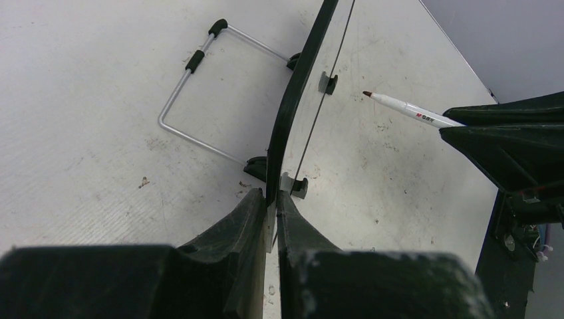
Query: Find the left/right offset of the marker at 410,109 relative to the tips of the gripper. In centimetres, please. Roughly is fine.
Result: 11 cm right.
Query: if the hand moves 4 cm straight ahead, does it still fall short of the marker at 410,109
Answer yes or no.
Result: Yes.
